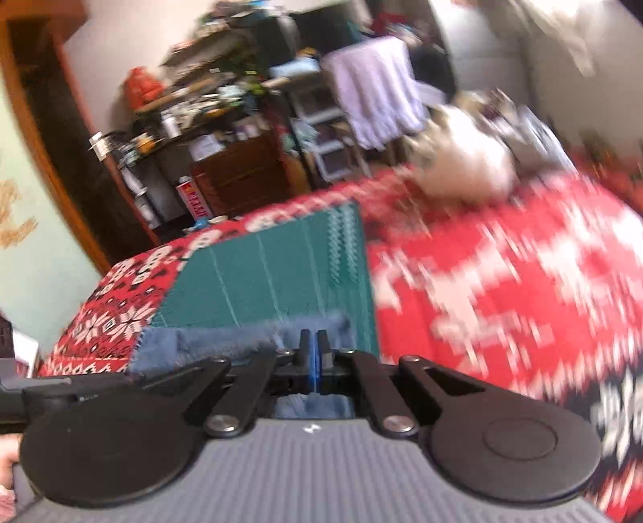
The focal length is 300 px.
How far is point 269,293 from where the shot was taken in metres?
0.330

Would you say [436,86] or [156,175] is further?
[156,175]

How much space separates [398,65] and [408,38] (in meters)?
0.629

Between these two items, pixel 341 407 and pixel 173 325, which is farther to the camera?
pixel 173 325

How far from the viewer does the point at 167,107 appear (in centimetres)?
166.0

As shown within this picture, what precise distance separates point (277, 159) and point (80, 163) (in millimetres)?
1516

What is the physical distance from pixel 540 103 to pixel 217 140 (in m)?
2.053

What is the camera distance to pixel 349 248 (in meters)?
0.342

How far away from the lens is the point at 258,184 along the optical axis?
1.851 meters

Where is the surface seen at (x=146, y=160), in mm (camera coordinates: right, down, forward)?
(-1295, -815, 1999)

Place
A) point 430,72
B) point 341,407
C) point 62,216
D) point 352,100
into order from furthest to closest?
point 430,72 → point 62,216 → point 352,100 → point 341,407

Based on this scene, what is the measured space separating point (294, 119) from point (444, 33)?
1062 millimetres

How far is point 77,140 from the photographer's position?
1.513 m

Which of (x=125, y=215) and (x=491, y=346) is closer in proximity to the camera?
(x=491, y=346)

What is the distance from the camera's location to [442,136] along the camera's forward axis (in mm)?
309

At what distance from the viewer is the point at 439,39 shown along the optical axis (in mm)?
1147

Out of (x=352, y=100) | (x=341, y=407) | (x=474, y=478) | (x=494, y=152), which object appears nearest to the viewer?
(x=474, y=478)

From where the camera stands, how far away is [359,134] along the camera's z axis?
101.1cm

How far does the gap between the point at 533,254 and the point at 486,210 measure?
95 millimetres

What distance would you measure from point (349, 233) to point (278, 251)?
9.8 cm

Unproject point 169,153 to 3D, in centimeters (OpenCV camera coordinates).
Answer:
(-109.7, -85.9, 202.2)

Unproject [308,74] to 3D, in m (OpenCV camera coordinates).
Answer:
(-0.015, -0.986, 1.334)

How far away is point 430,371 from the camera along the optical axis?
0.258 ft
